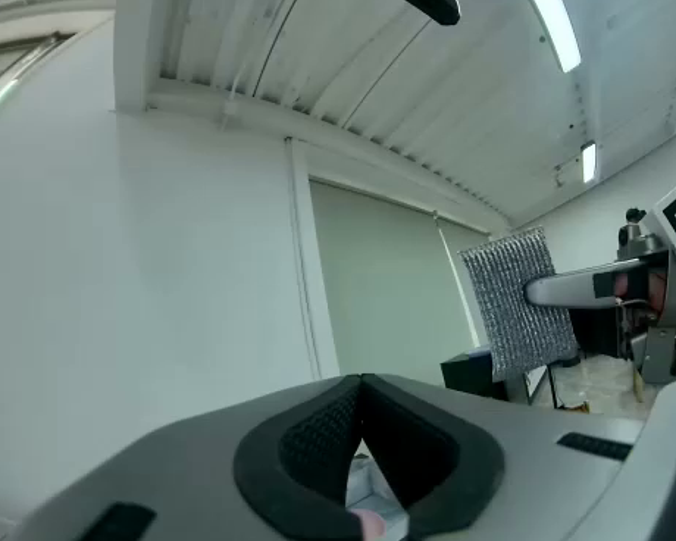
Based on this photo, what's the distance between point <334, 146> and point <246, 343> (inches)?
54 in

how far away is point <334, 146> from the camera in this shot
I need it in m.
1.45 m

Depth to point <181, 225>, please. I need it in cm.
84 cm

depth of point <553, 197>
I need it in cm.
264 cm

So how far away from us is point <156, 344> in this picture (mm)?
660 mm

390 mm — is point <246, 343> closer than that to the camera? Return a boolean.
false

